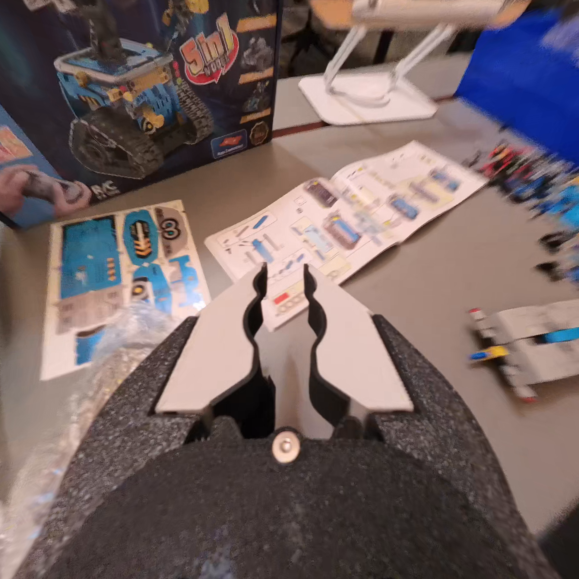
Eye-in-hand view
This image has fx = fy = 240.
deeper of the grey assembly seen at (532, 341) and the open instruction booklet seen at (344, 225) - the open instruction booklet
the sticker sheet seen at (119, 275) distance from viewpoint - 23.2 centimetres
the grey table seen at (423, 313)/the spot at pixel (207, 366) closer to camera - the spot at pixel (207, 366)
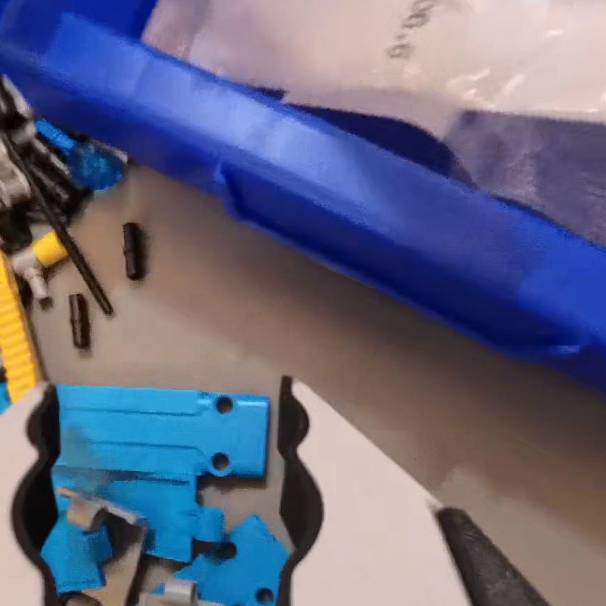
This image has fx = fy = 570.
deeper of the blue bin seen at (379, 205) and the flat blue panel seen at (160, 432) - the flat blue panel
the spot at pixel (276, 379) distance from viewpoint - 16.4 centimetres
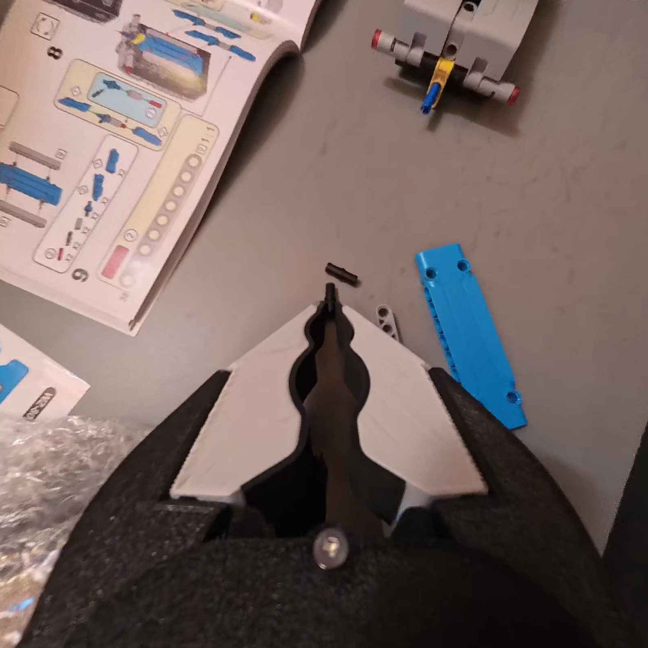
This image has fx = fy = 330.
deeper of the spot at pixel (164, 54) and the spot at pixel (474, 429) - the spot at pixel (164, 54)
the small black pin seen at (330, 293) distance from viewpoint - 15.2 centimetres
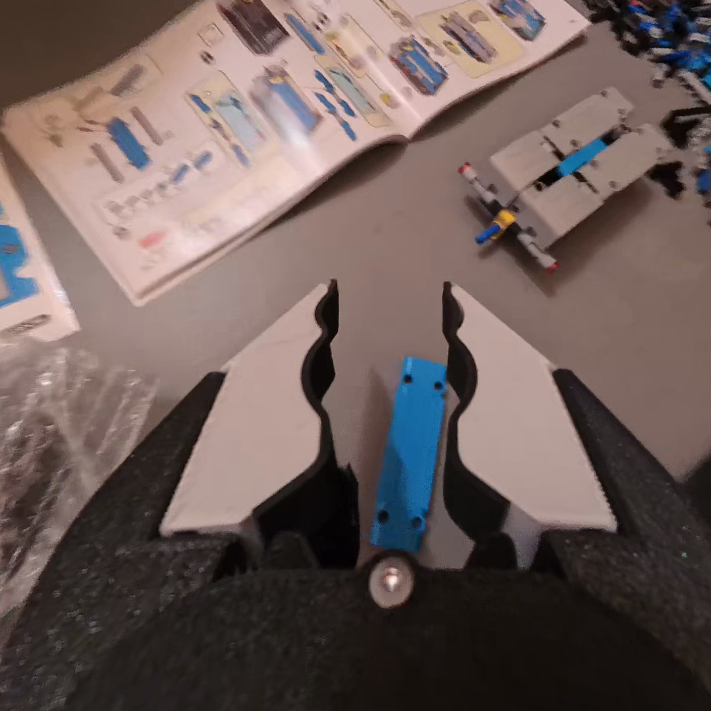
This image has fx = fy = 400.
the grey block seen at (570, 167) distance from viewpoint - 20.1 centimetres
